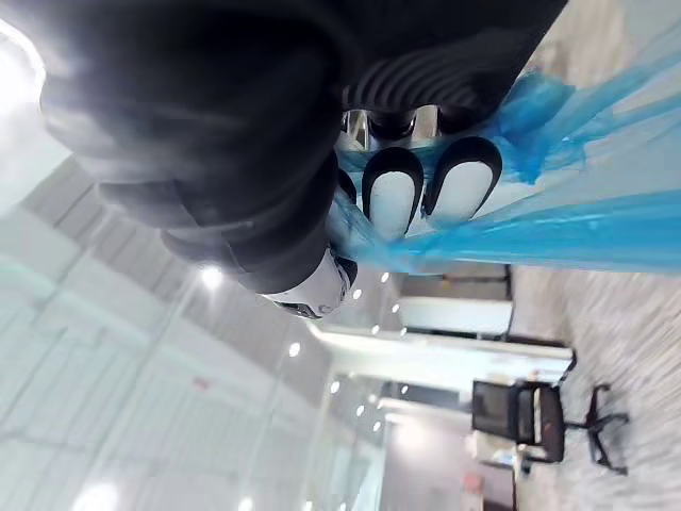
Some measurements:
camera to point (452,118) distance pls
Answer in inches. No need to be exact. 3 in
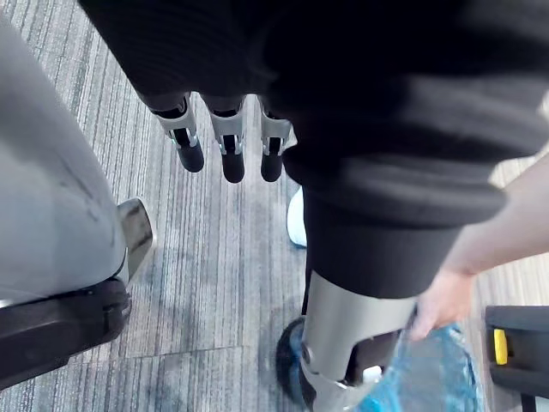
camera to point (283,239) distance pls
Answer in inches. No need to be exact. 19 in
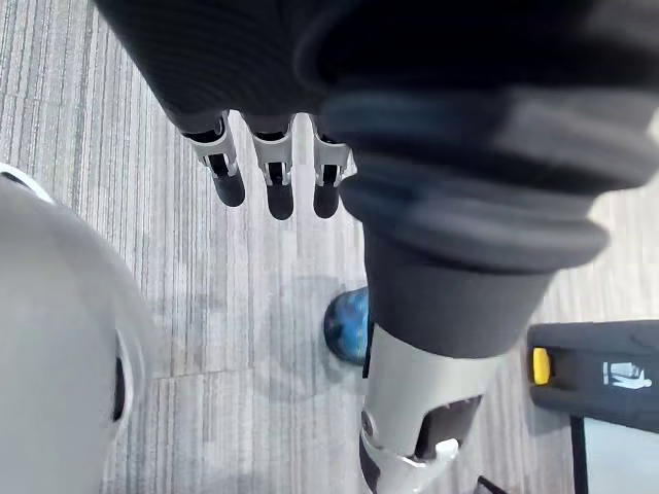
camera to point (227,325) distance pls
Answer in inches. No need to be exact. 21 in
